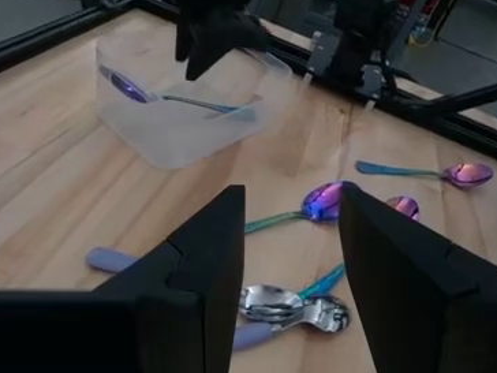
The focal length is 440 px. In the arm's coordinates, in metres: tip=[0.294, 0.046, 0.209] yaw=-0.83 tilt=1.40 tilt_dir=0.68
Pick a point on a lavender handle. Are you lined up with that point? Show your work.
Lavender handle: pixel (253, 334)
Going straight down, the gripper lands: below the picture
Error right in the picture ≈ 0.055 m
Error up in the picture ≈ 0.119 m
Picture right, in the arm's axes = (cos(yaw), sin(yaw)) = (cos(-0.83), sin(-0.83)) = (0.675, -0.738)
Picture up, in the arm's axes = (-sin(yaw), cos(yaw)) = (0.738, 0.675)
Move = error right × picture right + error up × picture up = 0.055 × (0.675, -0.738) + 0.119 × (0.738, 0.675) = (0.125, 0.040) m
Goal = tip + move = (0.294, 0.046) + (0.125, 0.040) = (0.419, 0.086) m
Distance to move = √(0.125² + 0.040²) = 0.131 m
Lined up (within 0.02 m)? 0.131 ≥ 0.02, so no
